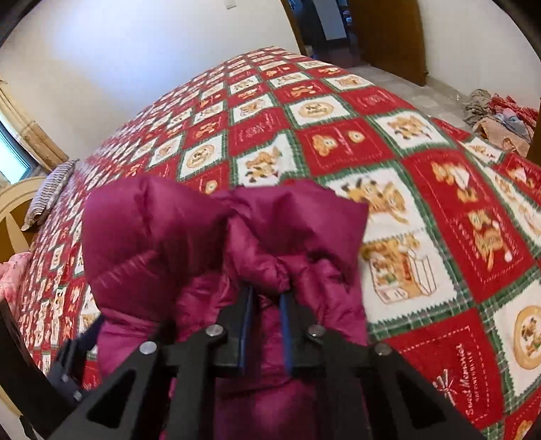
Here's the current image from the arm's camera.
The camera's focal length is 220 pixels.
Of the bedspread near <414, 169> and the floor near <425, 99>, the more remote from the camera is the floor.
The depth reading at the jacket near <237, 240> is 12.5 cm.
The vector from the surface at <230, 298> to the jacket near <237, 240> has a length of 3.7 cm.
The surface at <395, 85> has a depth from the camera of 144.8 cm.
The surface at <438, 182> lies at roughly 15.2 cm from the camera.
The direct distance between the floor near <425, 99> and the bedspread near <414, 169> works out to 176.6 cm.
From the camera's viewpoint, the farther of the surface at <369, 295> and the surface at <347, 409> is the surface at <369, 295>.
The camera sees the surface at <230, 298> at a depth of 12.8 cm.
